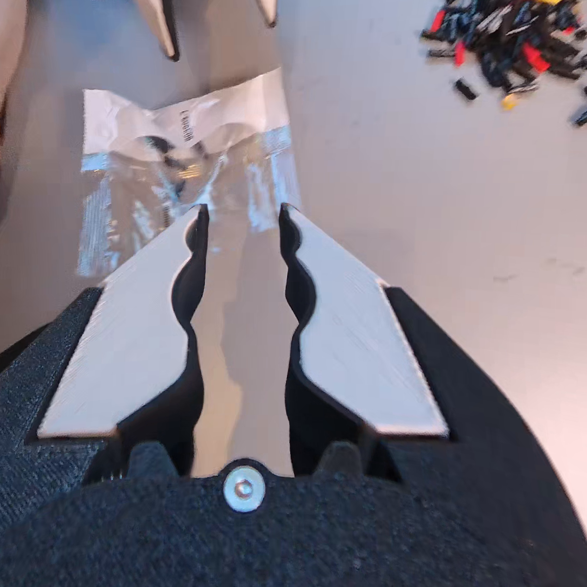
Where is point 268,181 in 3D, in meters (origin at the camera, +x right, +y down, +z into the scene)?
(-0.018, -0.074, 0.230)

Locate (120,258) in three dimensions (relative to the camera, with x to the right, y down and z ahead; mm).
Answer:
(-111, -24, 223)

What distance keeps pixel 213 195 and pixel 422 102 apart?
147 mm

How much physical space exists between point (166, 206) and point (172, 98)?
79mm

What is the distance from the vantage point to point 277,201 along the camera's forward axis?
22.9 cm

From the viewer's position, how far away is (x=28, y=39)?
0.239 meters

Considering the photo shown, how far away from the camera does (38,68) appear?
237mm

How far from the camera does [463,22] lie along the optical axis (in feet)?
0.776

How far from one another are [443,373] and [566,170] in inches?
8.64

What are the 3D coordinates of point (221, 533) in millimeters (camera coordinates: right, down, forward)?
(-10, 30, 51)

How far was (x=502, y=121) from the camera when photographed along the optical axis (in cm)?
23.6

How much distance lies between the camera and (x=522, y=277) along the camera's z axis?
0.225 meters

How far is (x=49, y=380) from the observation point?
0.223ft

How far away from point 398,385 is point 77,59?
30.8 centimetres

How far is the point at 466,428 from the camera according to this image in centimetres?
7.1

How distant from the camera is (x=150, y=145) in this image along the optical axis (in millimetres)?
232
